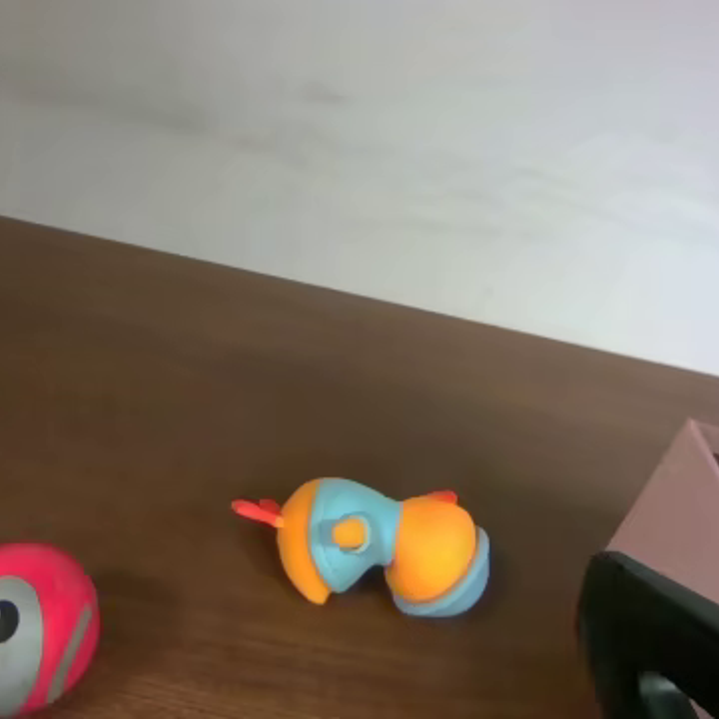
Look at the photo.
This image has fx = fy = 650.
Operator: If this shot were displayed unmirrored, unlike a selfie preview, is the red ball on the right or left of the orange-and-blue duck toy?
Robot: left
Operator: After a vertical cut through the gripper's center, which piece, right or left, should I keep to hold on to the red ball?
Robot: left
